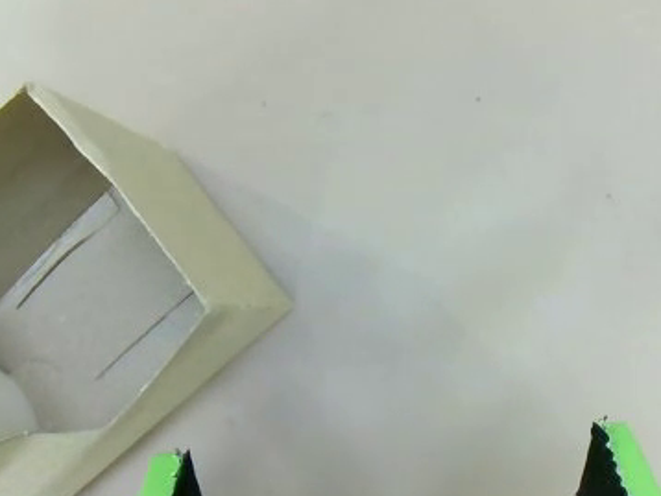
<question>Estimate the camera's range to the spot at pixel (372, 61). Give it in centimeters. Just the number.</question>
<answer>24.9</answer>
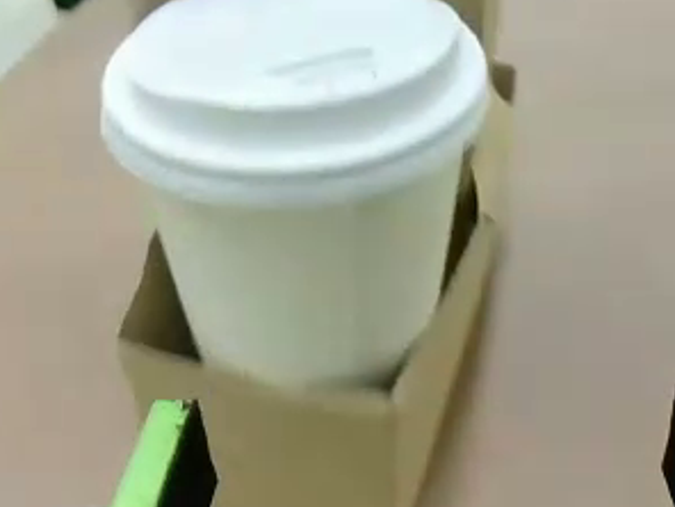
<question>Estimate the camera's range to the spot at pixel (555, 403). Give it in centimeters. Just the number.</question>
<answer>31.0</answer>
